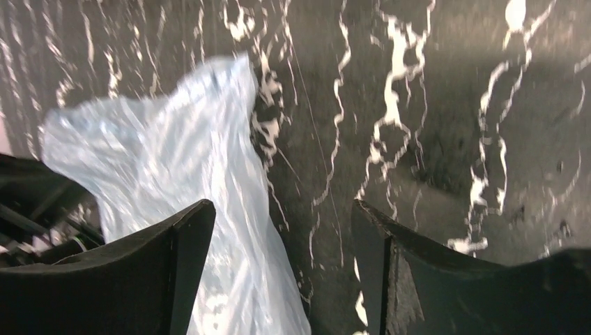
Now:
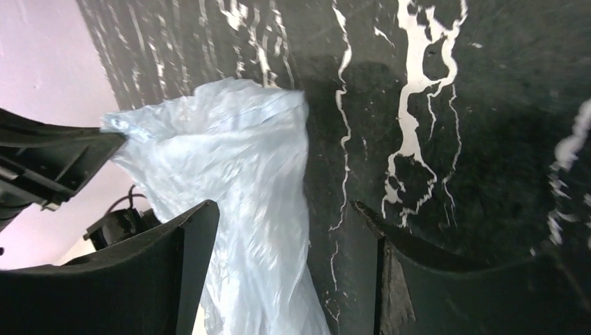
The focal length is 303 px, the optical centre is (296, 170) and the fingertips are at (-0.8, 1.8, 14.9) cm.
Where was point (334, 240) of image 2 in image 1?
[316, 213]
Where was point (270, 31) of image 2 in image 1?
[277, 41]
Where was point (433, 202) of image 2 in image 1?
[407, 152]
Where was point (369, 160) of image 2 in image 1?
[358, 131]
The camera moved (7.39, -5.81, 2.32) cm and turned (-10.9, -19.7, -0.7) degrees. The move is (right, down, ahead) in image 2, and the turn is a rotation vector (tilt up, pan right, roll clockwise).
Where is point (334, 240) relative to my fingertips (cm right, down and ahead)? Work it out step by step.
Same point in image 1: (316, 213)
Lens distortion: small
Corrected for the turn = (316, 213) rotated by (10.9, 19.7, 0.7) degrees = (427, 157)
Shift in x = 427 - 334 = 93 px
Pixels from centre = 427 - 296 = 131 px
Depth = (focal length * move right - pixels from centre * move ahead) / shift = (303 * 7.39 - 131 * 2.32) / 93 = (2239.17 - 303.92) / 93 = 1935.25 / 93 = 20.8 cm
Right of the camera = (x - centre x) * depth / focal length = (334 - 296) * 20.8 / 303 = 2.6 cm
Down from the camera = (y - centre y) * depth / focal length = (240 - 170) * 20.8 / 303 = 4.8 cm
From the fingertips = (right, down, depth) - fingertips = (2.6, 4.8, 20.8) - (-0.8, 1.8, 14.9) = (3.4, 3.0, 5.9) cm
Between the fingers? no
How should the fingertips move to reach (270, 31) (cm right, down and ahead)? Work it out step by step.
Same point in image 1: (277, 41)
Lens distortion: small
Corrected for the turn = (277, 41) rotated by (10.9, 19.7, 0.7) degrees = (390, -42)
Shift in x = 390 - 270 = 120 px
Pixels from centre = 390 - 296 = 94 px
Depth = (focal length * move right - pixels from centre * move ahead) / shift = (303 * 7.39 - 94 * 2.32) / 120 = (2239.17 - 218.08) / 120 = 2021.09 / 120 = 16.8 cm
Right of the camera = (x - centre x) * depth / focal length = (270 - 296) * 16.8 / 303 = -1.4 cm
Down from the camera = (y - centre y) * depth / focal length = (31 - 170) * 16.8 / 303 = -7.7 cm
From the fingertips = (right, down, depth) - fingertips = (-1.4, -7.7, 16.8) - (-0.8, 1.8, 14.9) = (-0.6, -9.5, 1.9) cm
Between the fingers? no
